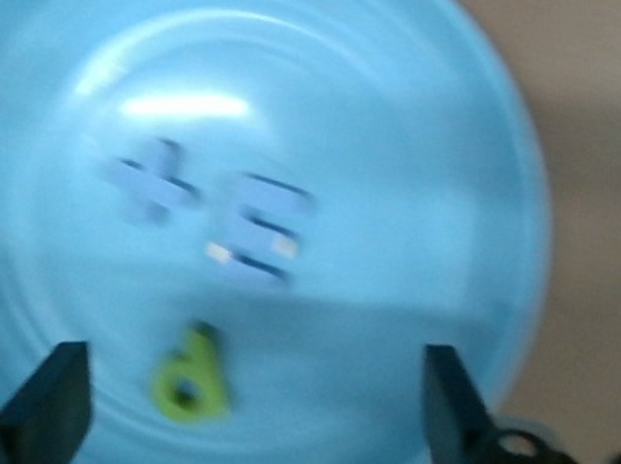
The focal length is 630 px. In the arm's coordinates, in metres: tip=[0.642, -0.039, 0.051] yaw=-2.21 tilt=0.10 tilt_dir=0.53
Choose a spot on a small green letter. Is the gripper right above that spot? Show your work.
Small green letter: at (189, 373)
Going straight down, the gripper lands at: (278, 323)
Offset right in the image ~ -0.030 m
Offset up in the image ~ -0.017 m
Image right, in the arm's axes = (cos(yaw), sin(yaw)) = (cos(-2.21), sin(-2.21)) = (-0.597, -0.803)
Image up, in the arm's axes = (-sin(yaw), cos(yaw)) = (0.803, -0.597)
Move = offset right * image right + offset up * image up = -0.030 * (-0.597, -0.803) + (-0.017) * (0.803, -0.597) = (0.004, 0.034) m
Goal = tip + move = (0.642, -0.039) + (0.004, 0.034) = (0.646, -0.005) m
Length of the move = sqrt(0.004**2 + 0.034**2) = 0.034 m
Lined up (within 0.02 m)? 0.034 >= 0.02, so no
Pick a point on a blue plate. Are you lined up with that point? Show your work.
Blue plate: at (470, 61)
Going straight down, the gripper lands at: (278, 323)
Offset right in the image ~ 0.060 m
Offset up in the image ~ 0.085 m
Image right, in the arm's axes = (cos(yaw), sin(yaw)) = (cos(-2.21), sin(-2.21)) = (-0.597, -0.803)
Image up, in the arm's axes = (-sin(yaw), cos(yaw)) = (0.803, -0.597)
Move = offset right * image right + offset up * image up = 0.060 * (-0.597, -0.803) + 0.085 * (0.803, -0.597) = (0.032, -0.099) m
Goal = tip + move = (0.642, -0.039) + (0.032, -0.099) = (0.674, -0.138) m
Length of the move = sqrt(0.032**2 + (-0.099)**2) = 0.104 m
Lined up (within 0.02 m)? 0.104 >= 0.02, so no
